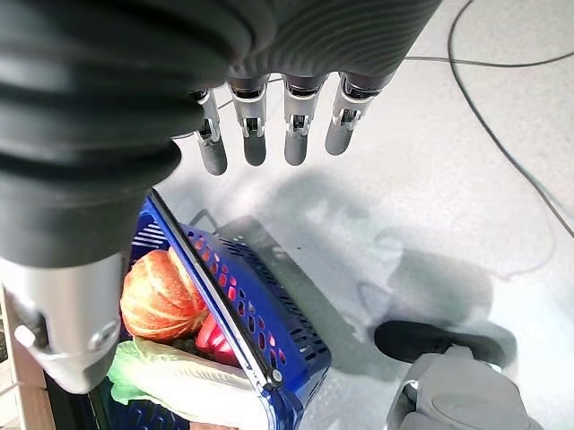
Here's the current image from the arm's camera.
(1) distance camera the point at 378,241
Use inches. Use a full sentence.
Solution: The photo places the point at 378,241 at a depth of 24 inches.
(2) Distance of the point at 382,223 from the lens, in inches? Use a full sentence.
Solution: Seen from the camera, the point at 382,223 lies at a depth of 24 inches.
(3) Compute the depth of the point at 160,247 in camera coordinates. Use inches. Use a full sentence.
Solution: Measured from the camera, the point at 160,247 is 22 inches away.
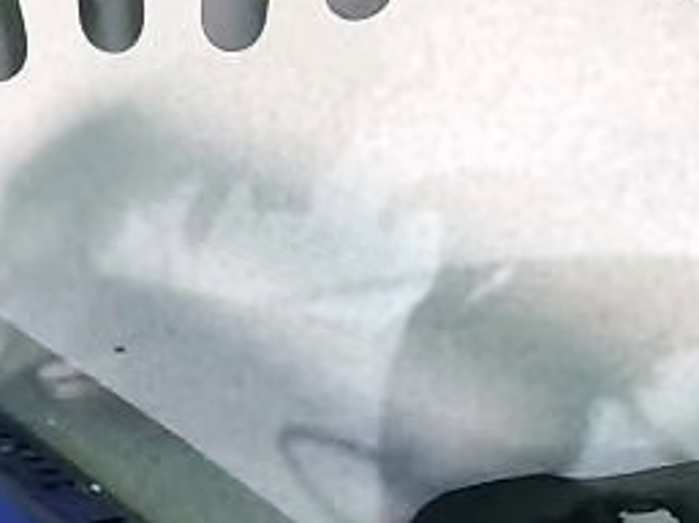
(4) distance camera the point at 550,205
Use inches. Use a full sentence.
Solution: The photo places the point at 550,205 at a depth of 24 inches.
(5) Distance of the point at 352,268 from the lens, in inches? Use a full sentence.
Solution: Seen from the camera, the point at 352,268 lies at a depth of 25 inches.
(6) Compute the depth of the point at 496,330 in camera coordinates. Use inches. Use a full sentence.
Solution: Measured from the camera, the point at 496,330 is 24 inches away.
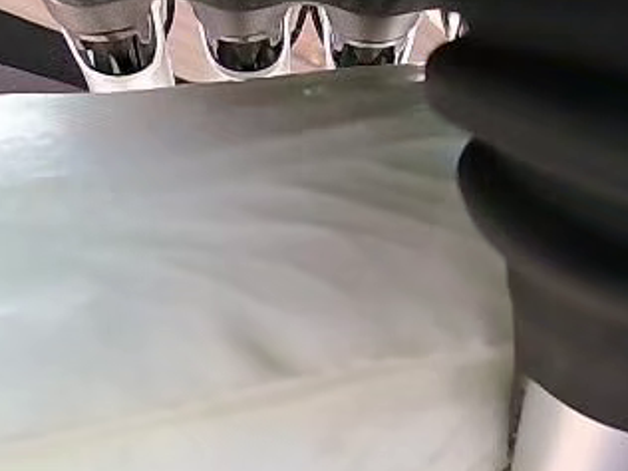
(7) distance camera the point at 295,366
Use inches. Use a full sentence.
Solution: The photo places the point at 295,366 at a depth of 3 inches.
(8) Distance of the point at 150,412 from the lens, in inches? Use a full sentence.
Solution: Seen from the camera, the point at 150,412 lies at a depth of 3 inches.
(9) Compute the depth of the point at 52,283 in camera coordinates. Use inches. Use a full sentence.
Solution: Measured from the camera, the point at 52,283 is 3 inches away.
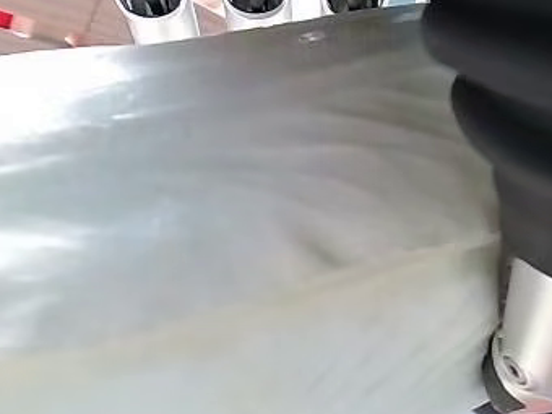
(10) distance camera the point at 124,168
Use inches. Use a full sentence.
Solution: The photo places the point at 124,168 at a depth of 3 inches.
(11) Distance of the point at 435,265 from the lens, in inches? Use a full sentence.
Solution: Seen from the camera, the point at 435,265 lies at a depth of 3 inches.
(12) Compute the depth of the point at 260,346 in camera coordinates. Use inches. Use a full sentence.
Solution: Measured from the camera, the point at 260,346 is 3 inches away.
